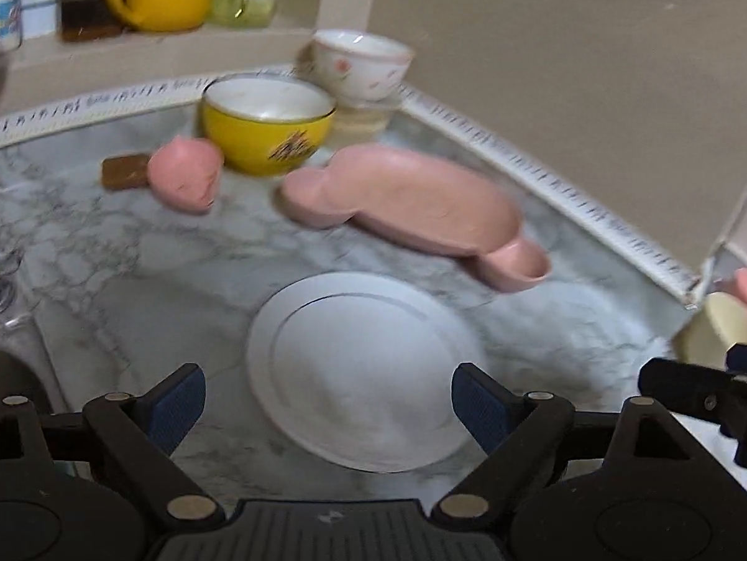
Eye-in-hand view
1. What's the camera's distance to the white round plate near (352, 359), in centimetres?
29.3
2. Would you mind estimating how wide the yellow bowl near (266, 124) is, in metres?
0.119
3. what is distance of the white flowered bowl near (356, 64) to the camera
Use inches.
17.1
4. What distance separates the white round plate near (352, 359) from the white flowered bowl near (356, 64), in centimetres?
29.3
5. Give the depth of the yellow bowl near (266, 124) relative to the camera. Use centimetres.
38.2
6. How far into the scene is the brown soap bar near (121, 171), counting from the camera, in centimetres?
39.7
